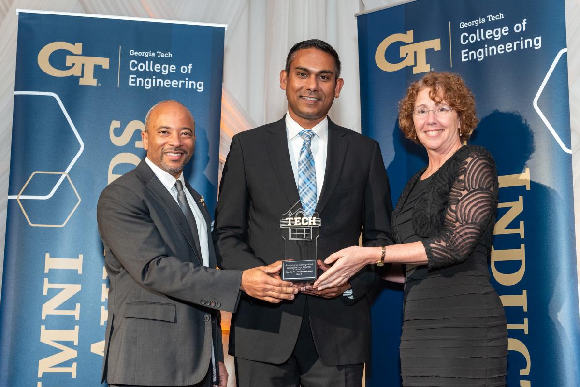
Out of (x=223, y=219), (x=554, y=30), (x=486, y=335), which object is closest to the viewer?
(x=486, y=335)

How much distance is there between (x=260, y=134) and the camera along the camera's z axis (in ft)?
9.88

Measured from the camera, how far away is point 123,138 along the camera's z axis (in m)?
3.97

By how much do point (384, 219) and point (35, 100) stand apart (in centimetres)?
249

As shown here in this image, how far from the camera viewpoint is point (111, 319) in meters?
2.62

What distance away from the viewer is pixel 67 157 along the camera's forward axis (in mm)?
3898

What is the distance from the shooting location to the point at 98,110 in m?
3.97

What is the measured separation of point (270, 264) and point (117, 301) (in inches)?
27.8

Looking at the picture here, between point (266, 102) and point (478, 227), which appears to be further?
point (266, 102)

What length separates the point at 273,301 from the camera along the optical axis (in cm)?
255

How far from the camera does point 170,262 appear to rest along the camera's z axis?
8.42 ft

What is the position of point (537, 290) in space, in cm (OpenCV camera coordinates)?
(142, 56, 337)

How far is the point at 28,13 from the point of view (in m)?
3.96

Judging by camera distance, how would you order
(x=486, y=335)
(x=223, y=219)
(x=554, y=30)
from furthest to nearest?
(x=554, y=30) → (x=223, y=219) → (x=486, y=335)

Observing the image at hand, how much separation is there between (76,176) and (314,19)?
2248 millimetres

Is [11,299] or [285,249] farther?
[11,299]

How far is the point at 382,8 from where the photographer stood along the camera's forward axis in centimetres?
411

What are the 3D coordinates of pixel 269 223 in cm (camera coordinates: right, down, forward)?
(-10, 15, 279)

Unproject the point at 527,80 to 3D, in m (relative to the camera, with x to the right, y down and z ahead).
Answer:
(1.43, -0.68, 3.52)

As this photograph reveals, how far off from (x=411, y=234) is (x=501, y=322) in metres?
0.55

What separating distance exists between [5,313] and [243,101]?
2.45 m

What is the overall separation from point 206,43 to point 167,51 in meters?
0.27

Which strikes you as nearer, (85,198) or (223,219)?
(223,219)
